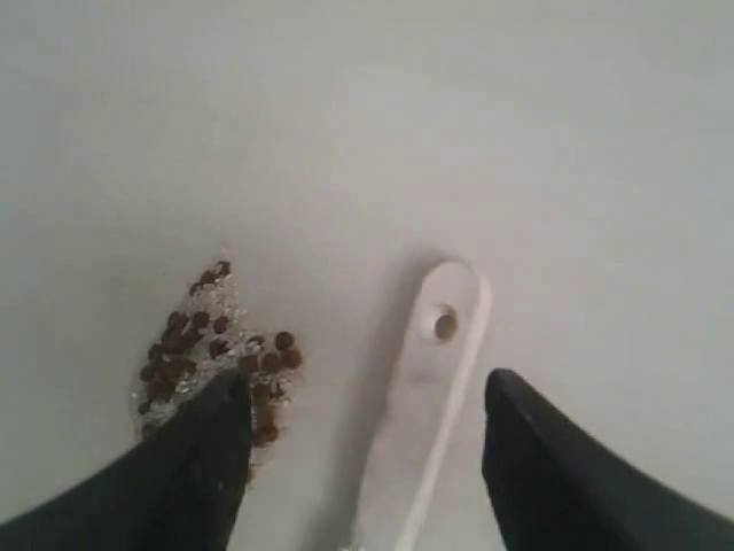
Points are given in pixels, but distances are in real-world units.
Q: distance between point (182, 301) and point (290, 180)? approx. 8 centimetres
Compared with point (692, 281), is point (182, 301) closer to the camera? Return a boolean. false
Distance of point (504, 212) from the lens? approx. 21 centimetres
depth of point (594, 349) approx. 19 centimetres
Identify the one closer to the camera: point (198, 108) or point (290, 180). point (290, 180)
how far away is point (504, 212) from point (594, 349) approx. 6 centimetres
What's the distance from my viewpoint to point (596, 48)? approx. 22 centimetres
Quick check: how far is point (692, 281) from point (596, 48)? approx. 9 centimetres
